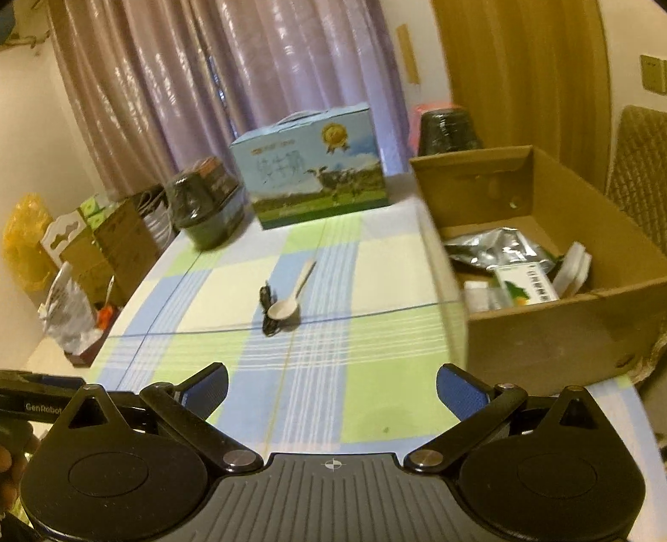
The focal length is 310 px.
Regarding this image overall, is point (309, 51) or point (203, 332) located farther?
point (309, 51)

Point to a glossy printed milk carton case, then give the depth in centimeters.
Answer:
(312,169), 57.6 centimeters

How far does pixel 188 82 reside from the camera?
1249 mm

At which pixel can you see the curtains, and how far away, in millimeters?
[257,79], 1266 millimeters

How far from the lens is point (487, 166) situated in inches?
16.74

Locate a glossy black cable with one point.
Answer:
(268, 310)

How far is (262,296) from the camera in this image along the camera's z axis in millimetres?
457

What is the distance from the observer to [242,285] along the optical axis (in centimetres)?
52.4

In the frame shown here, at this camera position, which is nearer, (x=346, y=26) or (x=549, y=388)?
(x=549, y=388)

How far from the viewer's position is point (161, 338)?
462 millimetres

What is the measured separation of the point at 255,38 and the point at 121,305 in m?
1.32

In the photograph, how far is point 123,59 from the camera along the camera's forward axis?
44.30 inches

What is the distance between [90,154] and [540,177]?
2.18m

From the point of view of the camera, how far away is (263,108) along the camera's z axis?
4.417ft

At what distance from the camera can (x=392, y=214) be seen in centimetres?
58.3

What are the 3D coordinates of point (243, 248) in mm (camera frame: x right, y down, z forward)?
(-181, -47, 629)

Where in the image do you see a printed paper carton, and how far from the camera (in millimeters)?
[523,286], 284 millimeters

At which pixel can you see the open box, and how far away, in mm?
(560, 331), 183 mm

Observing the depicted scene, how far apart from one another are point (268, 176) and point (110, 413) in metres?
0.57

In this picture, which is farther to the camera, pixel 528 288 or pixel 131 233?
pixel 131 233

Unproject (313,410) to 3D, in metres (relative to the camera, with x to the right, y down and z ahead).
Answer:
(-0.020, 0.141, 0.303)

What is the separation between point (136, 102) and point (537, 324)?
1.86 metres
